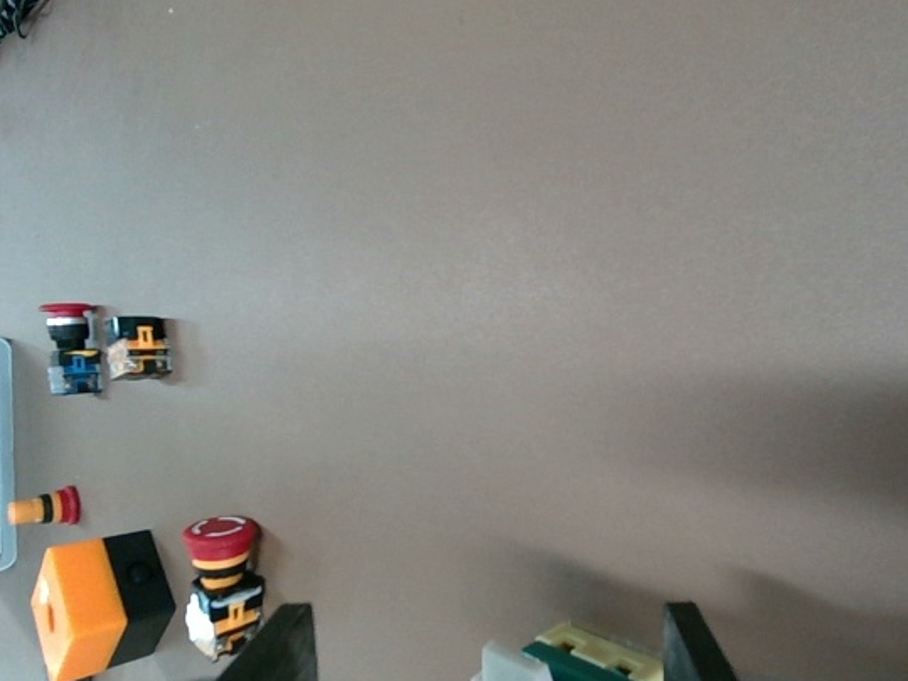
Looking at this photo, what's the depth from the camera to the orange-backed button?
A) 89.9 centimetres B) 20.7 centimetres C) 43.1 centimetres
C
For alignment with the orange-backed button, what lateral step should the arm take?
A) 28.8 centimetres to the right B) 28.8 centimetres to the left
B
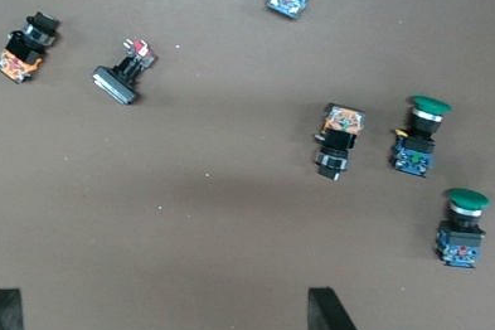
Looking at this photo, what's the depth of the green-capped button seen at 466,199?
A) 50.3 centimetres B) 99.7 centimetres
A
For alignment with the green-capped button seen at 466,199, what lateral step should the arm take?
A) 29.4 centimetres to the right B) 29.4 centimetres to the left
A
